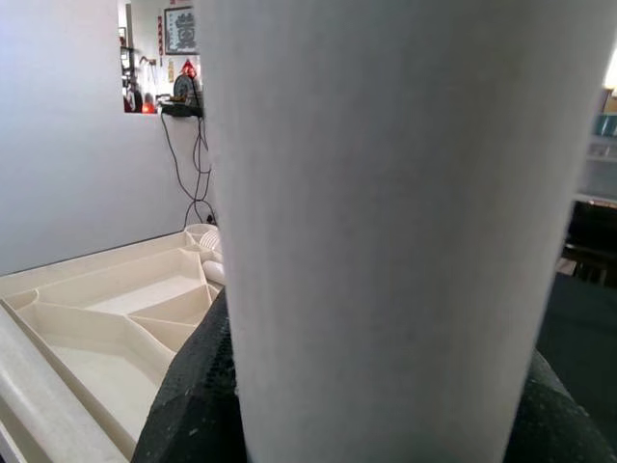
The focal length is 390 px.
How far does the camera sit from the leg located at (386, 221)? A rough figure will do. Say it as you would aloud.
five centimetres
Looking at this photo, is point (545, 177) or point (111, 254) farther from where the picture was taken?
point (111, 254)
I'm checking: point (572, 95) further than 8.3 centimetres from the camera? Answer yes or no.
no
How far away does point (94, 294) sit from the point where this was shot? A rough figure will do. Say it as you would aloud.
forty-four centimetres
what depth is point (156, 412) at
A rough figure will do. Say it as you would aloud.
six centimetres
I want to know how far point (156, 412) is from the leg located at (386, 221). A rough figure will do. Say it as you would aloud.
five centimetres
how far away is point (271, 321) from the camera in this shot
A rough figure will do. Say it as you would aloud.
six centimetres
